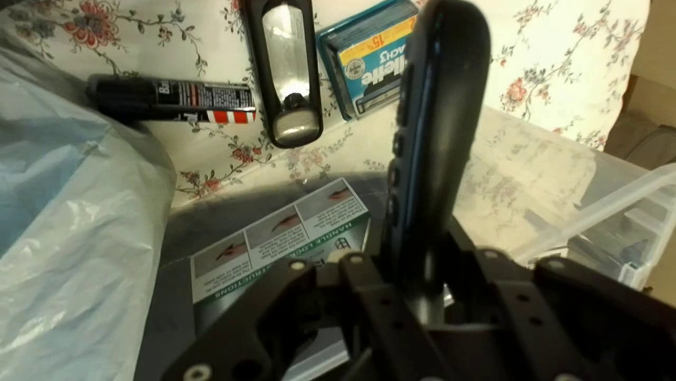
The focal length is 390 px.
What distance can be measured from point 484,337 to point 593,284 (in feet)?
0.14

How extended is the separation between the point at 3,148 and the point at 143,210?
0.306ft

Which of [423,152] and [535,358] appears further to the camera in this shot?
[423,152]

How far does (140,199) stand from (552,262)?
250mm

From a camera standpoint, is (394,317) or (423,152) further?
(423,152)

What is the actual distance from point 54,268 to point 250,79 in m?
0.23

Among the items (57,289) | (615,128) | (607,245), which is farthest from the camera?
(615,128)

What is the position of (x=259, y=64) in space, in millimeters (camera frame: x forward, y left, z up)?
(352, 74, 116)

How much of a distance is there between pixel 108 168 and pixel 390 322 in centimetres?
23.6

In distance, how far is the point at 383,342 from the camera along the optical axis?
8.2 cm

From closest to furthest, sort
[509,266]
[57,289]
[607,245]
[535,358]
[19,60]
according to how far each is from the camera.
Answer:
[535,358] < [509,266] < [57,289] < [19,60] < [607,245]

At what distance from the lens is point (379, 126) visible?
1.518 ft

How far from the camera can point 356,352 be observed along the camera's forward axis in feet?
0.37

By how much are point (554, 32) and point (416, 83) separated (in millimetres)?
411

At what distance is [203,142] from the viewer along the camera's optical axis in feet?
1.30

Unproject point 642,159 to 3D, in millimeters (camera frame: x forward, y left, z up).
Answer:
(1445, -1126, 128)

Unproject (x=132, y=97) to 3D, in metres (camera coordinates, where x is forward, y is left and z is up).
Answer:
(0.323, 0.173, 0.080)

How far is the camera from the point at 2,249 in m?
0.22

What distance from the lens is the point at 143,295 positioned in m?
0.25

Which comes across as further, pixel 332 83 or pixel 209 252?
pixel 332 83

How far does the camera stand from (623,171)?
27.2 centimetres

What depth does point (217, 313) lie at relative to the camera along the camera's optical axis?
0.28m

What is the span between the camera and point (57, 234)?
0.23 meters
